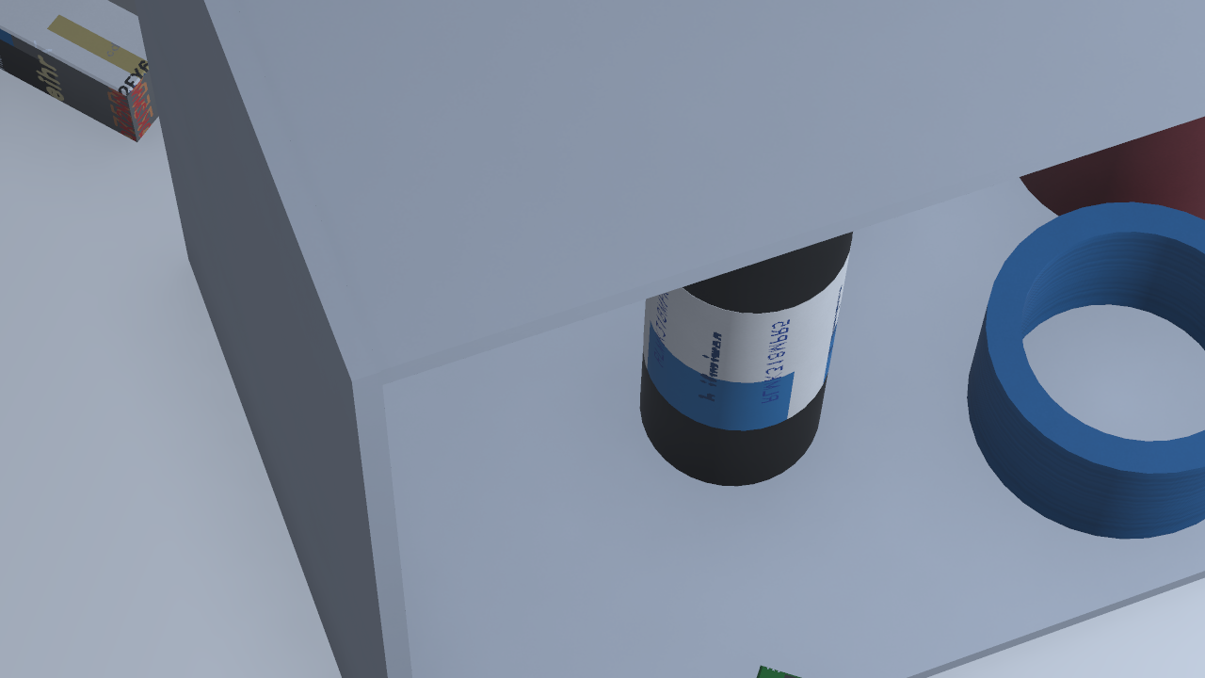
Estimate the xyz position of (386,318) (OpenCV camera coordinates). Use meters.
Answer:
(-0.047, -0.004, 0.641)

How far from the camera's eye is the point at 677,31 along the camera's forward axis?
2.226 feet

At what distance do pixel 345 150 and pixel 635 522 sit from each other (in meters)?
0.322

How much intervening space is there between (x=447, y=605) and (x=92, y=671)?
114 mm

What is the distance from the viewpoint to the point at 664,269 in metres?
0.648

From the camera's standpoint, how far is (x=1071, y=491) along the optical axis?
941 mm

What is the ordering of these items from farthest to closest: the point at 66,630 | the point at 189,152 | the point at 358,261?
the point at 66,630
the point at 189,152
the point at 358,261

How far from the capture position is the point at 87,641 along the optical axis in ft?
3.096

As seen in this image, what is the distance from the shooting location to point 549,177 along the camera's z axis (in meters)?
0.659

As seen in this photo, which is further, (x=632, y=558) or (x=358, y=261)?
(x=632, y=558)

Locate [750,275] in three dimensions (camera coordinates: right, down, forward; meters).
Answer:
(0.042, -0.018, 0.847)

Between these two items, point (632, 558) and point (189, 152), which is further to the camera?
point (632, 558)

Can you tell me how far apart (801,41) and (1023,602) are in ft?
1.060

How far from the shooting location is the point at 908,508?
0.964 meters

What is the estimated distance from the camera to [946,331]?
99.6 centimetres

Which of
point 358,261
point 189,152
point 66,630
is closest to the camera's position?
point 358,261

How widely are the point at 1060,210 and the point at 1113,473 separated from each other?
12.7cm

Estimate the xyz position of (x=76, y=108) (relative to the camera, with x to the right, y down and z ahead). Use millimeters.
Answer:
(-184, -81, 1039)

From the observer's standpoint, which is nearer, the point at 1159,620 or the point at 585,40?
the point at 585,40

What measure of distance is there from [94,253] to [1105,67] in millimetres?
444

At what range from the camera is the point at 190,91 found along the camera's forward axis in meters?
0.792

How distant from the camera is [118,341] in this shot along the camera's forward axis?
996mm

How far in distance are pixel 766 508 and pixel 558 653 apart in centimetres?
8.5
